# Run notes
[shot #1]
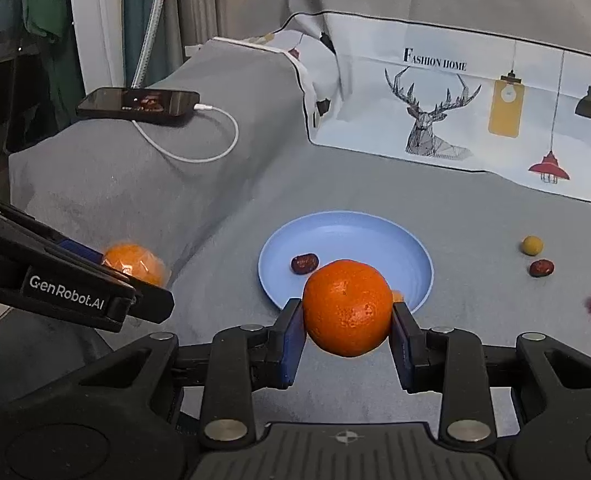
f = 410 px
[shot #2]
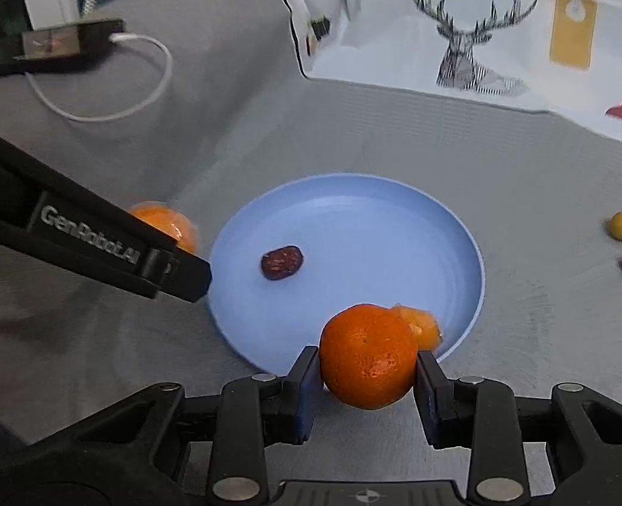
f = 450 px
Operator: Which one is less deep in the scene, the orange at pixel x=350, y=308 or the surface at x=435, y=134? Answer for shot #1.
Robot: the orange at pixel x=350, y=308
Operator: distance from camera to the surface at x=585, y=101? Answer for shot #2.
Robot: ~48.5 cm
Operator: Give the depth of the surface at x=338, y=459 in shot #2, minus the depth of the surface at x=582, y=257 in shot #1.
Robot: -22.9 cm
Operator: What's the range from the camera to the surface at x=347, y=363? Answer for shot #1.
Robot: ~39.0 cm
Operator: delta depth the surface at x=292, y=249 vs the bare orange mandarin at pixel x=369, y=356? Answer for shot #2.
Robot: ~20.7 cm
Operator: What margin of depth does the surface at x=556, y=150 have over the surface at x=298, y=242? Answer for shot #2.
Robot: ~7.0 cm
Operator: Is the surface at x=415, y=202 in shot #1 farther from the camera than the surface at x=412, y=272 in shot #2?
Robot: yep
